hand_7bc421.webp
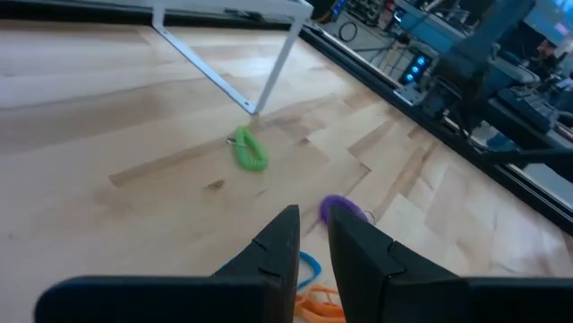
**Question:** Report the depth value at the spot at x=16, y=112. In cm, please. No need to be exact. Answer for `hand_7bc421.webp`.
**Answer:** about 22 cm

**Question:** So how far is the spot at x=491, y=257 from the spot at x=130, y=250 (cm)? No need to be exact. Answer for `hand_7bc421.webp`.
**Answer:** about 40 cm

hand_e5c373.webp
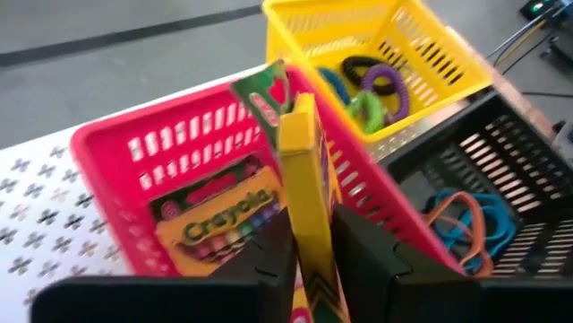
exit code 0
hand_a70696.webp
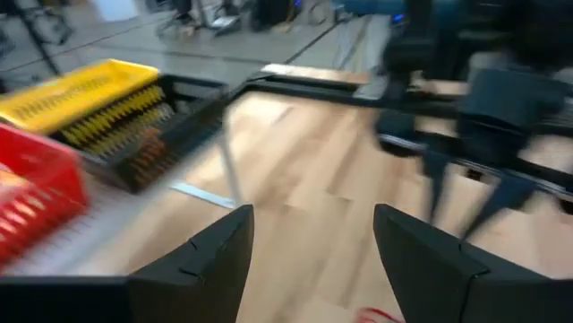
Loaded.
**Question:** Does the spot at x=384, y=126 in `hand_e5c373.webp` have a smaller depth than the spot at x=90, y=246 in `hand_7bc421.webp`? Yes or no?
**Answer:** no

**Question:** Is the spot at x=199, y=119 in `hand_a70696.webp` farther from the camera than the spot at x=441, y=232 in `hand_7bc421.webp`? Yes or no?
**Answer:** no

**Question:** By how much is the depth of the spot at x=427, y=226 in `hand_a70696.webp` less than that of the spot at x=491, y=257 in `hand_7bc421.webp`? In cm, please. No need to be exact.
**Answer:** 27 cm

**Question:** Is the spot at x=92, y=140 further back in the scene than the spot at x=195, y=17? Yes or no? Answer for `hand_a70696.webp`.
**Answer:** no

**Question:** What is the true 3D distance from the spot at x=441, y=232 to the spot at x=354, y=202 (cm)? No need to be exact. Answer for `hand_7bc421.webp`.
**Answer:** about 12 cm

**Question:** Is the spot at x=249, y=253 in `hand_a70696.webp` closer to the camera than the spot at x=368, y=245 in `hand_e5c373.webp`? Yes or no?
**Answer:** no

